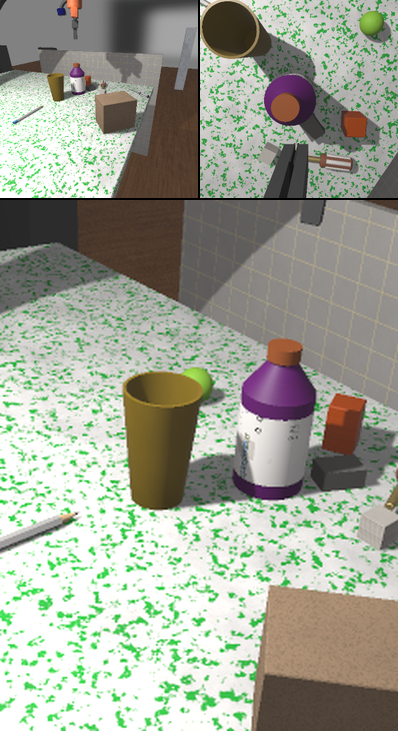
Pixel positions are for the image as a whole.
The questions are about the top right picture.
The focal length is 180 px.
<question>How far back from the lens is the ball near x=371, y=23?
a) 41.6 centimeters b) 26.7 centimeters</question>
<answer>b</answer>
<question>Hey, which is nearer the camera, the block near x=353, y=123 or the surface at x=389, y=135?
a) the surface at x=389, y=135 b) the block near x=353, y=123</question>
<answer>b</answer>
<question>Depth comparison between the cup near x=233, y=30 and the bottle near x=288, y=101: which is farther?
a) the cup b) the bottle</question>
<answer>a</answer>
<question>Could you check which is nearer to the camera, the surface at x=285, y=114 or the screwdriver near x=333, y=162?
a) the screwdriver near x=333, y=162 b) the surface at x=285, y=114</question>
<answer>b</answer>
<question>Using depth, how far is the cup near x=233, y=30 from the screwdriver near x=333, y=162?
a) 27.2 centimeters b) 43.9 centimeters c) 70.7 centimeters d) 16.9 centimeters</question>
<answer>a</answer>
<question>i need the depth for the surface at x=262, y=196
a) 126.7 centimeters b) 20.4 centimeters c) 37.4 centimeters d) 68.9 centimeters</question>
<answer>c</answer>
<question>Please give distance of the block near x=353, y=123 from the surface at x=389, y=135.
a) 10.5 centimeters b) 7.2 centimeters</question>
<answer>a</answer>
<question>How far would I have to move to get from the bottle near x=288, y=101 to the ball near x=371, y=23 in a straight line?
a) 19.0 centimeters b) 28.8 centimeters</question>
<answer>a</answer>
